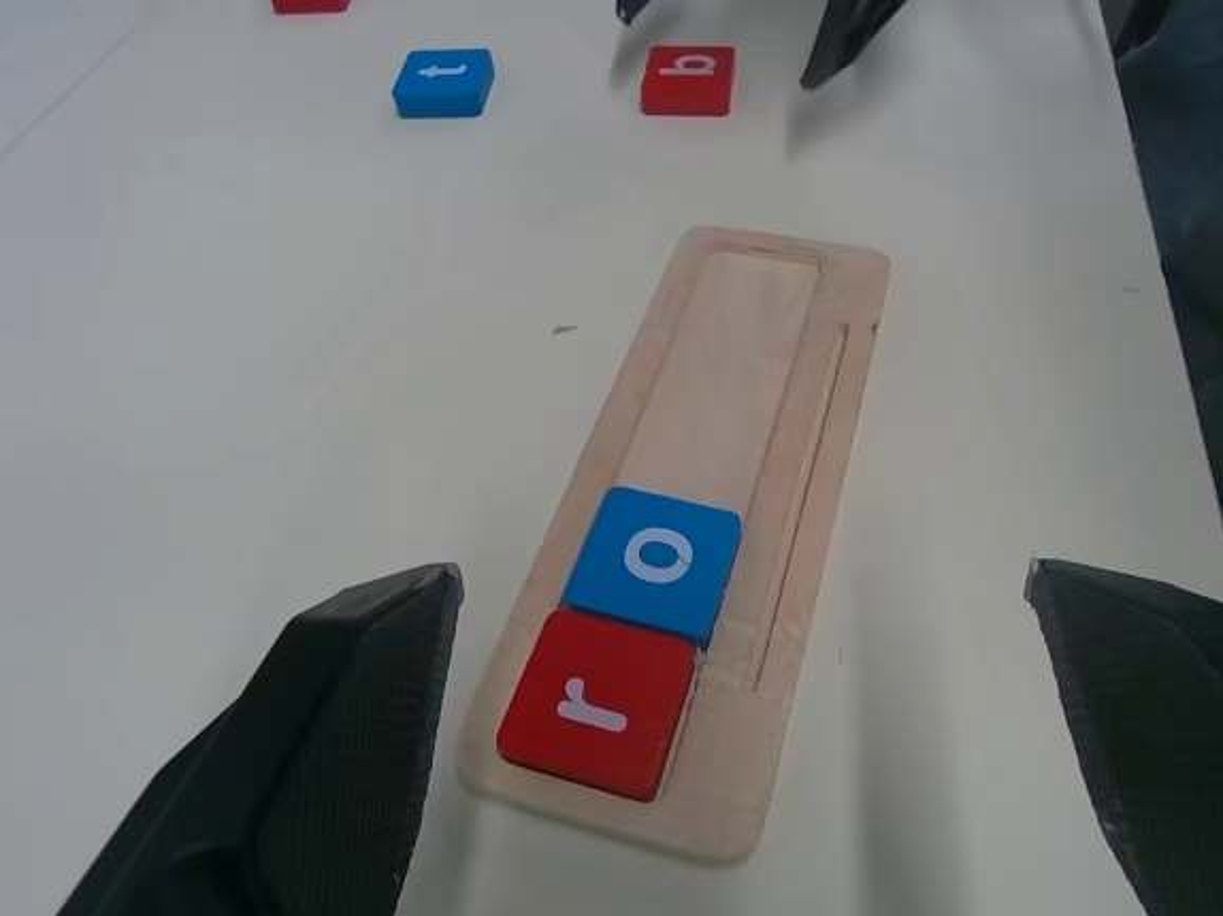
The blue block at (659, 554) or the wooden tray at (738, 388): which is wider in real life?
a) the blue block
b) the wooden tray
b)
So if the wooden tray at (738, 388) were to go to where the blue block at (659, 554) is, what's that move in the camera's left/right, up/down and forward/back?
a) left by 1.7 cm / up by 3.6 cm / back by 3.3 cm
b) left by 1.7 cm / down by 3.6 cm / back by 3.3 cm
b)
